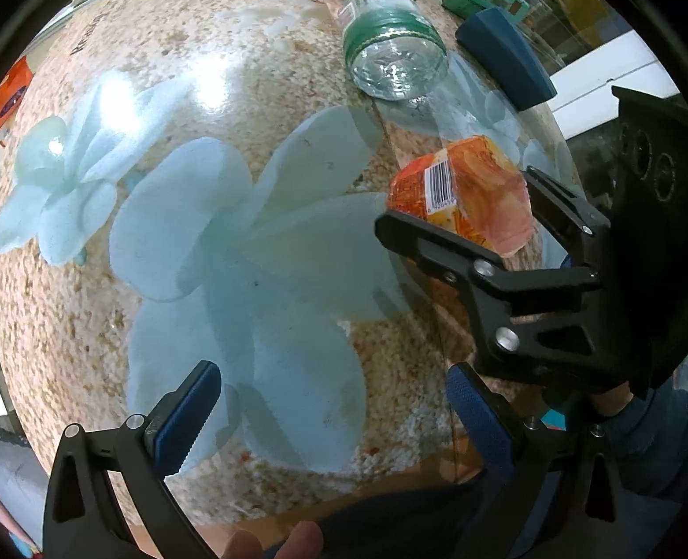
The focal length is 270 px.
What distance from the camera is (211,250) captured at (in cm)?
12.3

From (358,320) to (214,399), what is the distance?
3.25 inches

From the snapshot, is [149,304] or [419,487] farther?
[419,487]

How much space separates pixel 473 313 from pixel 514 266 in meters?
0.139

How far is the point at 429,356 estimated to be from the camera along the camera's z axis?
155 mm

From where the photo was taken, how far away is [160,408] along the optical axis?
6.7 centimetres

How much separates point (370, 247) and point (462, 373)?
8.2cm

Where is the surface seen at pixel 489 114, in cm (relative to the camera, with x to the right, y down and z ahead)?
(13.9, -15.8, 19.5)

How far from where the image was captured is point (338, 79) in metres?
0.150

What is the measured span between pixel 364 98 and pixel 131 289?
0.183 metres

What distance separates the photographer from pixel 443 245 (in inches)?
3.89

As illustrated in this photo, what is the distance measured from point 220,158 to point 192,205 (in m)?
0.030

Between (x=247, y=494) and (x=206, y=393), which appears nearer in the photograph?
(x=206, y=393)

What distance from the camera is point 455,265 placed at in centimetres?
9.4

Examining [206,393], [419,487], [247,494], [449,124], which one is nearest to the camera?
[206,393]

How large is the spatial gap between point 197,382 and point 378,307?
0.324 ft

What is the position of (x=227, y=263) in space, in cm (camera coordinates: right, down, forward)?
(-5.7, -0.8, 12.5)

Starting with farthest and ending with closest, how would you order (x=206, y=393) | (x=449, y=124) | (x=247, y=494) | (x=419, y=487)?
(x=449, y=124)
(x=419, y=487)
(x=247, y=494)
(x=206, y=393)

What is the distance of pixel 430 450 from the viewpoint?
153mm

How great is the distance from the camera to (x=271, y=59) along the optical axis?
0.137m

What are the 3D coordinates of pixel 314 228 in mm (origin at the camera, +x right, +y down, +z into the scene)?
(-15, -26, 139)

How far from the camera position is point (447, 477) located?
15.7 cm

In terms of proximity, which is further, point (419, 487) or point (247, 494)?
point (419, 487)
